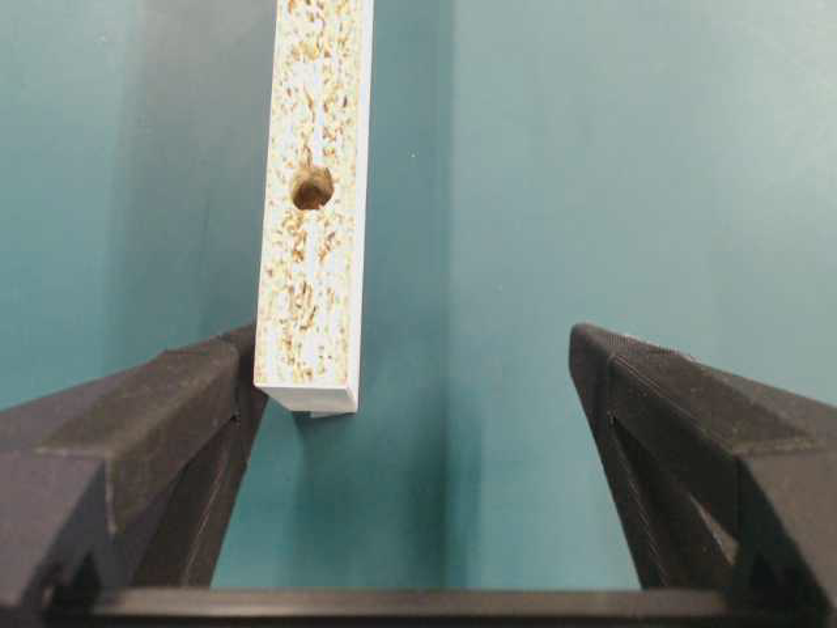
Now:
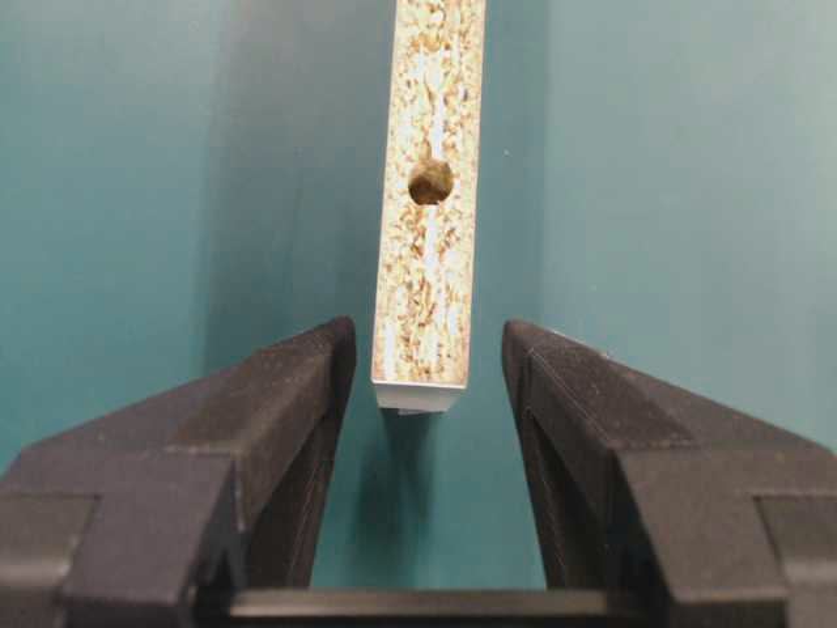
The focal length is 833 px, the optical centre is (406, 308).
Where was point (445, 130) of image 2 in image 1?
[325, 136]
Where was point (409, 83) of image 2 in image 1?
[290, 91]
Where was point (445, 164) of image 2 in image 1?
[326, 169]
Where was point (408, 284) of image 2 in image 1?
[290, 288]
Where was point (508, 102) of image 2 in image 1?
[414, 107]
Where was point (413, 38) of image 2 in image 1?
[293, 47]
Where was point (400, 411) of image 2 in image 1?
[312, 413]
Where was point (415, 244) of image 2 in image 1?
[296, 248]
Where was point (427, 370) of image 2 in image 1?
[308, 372]
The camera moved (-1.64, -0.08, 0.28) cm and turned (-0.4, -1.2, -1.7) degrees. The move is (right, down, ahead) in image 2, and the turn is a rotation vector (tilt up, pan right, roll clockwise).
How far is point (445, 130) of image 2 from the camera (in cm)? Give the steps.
Same point in image 1: (325, 136)
Lens distortion: small
With the camera's turn undone = (325, 136) rotated by (0.4, 1.2, 1.7) degrees = (348, 128)
Parallax in x = 348 - 445 = -97 px
Pixels from centre = 348 - 406 = -58 px
Depth = (focal length * move right - pixels from centre * move ahead) / parallax = (833 * (-1.64) - (-58) * 0.28) / (-97) = (-1366.12 - (-16.24)) / (-97) = -1349.88 / (-97) = 13.9 cm
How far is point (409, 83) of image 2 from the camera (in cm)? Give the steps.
Same point in image 1: (290, 91)
Lens distortion: small
With the camera's turn undone = (290, 91) rotated by (0.4, 1.2, 1.7) degrees = (314, 82)
Parallax in x = 314 - 409 = -95 px
Pixels from centre = 314 - 406 = -92 px
Depth = (focal length * move right - pixels from centre * move ahead) / parallax = (833 * (-1.64) - (-92) * 0.28) / (-95) = (-1366.12 - (-25.76)) / (-95) = -1340.36 / (-95) = 14.1 cm
